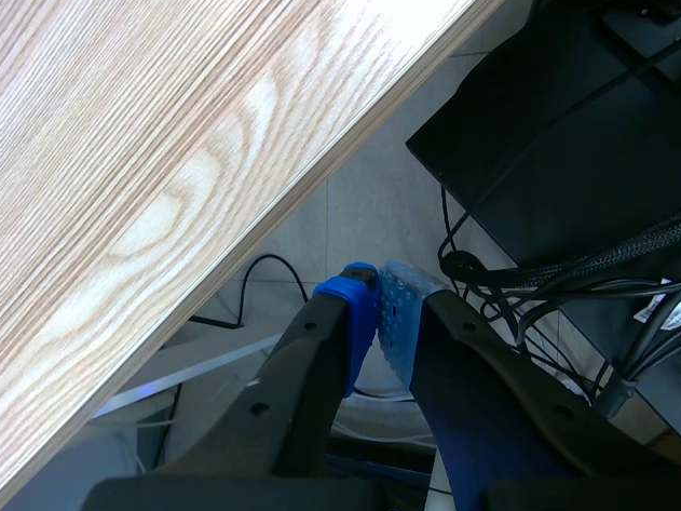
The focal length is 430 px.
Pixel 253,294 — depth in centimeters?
103.6
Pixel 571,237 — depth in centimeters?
30.5
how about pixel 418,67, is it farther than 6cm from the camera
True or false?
True
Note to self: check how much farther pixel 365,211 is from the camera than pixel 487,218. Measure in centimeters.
61.4
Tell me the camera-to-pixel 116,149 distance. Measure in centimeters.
15.7
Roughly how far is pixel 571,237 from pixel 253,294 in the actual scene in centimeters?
83.1
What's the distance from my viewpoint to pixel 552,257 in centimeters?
31.1
